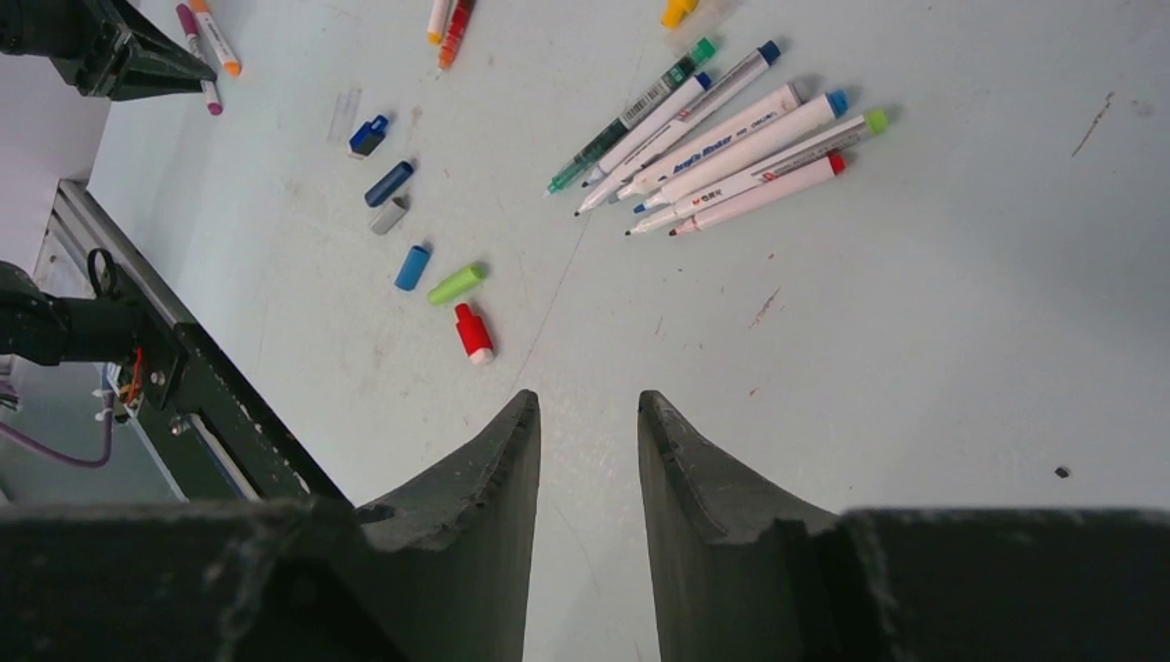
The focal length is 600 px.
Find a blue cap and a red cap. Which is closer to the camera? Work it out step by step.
Blue cap: at (769, 48), depth: about 28.0 cm
Red cap: at (469, 323), depth: about 36.7 cm
Compare the depths: 28.0 < 36.7
Closer to the camera: blue cap
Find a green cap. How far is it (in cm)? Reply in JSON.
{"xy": [875, 117], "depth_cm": 25.5}
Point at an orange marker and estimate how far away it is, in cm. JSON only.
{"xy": [213, 35], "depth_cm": 55.3}
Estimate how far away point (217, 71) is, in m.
0.558
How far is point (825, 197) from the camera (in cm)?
27.1
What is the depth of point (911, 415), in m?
0.250
